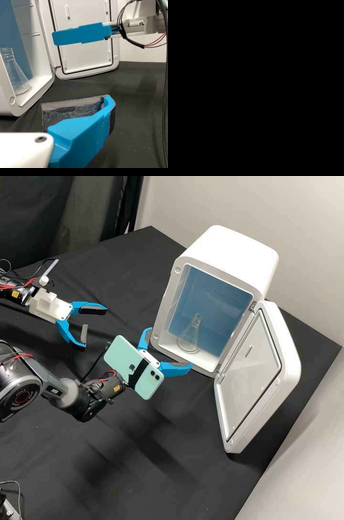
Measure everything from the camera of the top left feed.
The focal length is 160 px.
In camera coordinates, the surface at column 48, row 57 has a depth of 59 cm.
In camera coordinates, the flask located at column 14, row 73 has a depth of 48 cm.
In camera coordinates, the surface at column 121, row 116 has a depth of 37 cm.
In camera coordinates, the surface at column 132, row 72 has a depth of 61 cm.
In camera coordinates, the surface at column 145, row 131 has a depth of 32 cm.
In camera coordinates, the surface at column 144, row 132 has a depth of 31 cm.
